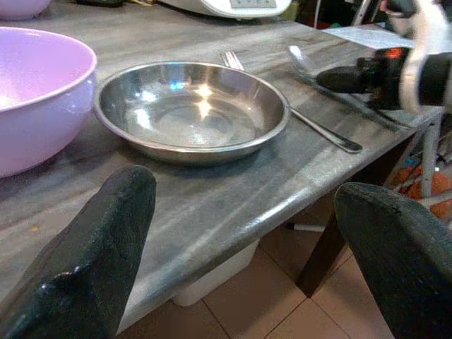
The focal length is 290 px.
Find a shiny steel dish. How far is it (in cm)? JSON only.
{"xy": [188, 113], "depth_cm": 25.9}
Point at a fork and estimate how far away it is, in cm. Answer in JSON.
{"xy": [231, 60], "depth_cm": 39.6}
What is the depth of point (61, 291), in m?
0.052
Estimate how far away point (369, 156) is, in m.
0.254
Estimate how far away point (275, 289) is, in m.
0.901
